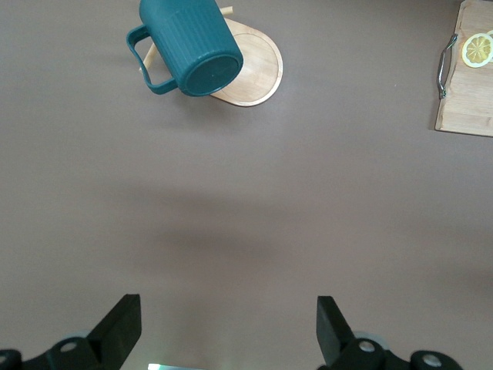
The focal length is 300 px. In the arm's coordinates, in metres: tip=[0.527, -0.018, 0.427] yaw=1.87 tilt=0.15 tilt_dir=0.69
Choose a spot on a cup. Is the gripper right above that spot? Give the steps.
Cup: at (189, 46)
Going straight down, the gripper lands at: (231, 171)
Offset right in the image ≈ -0.035 m
Offset up in the image ≈ 0.167 m
Image right, in the arm's axes = (cos(yaw), sin(yaw)) = (cos(1.87), sin(1.87)) = (-0.295, 0.956)
Image up, in the arm's axes = (-sin(yaw), cos(yaw)) = (-0.956, -0.295)
Move = offset right · image right + offset up · image up = -0.035 · (-0.295, 0.956) + 0.167 · (-0.956, -0.295) = (-0.149, -0.083) m
Goal = tip + move = (0.527, -0.018) + (-0.149, -0.083) = (0.378, -0.101) m
Distance to move = √((-0.149)² + (-0.083)²) = 0.171 m
Lined up (within 0.02 m)? 0.171 ≥ 0.02, so no
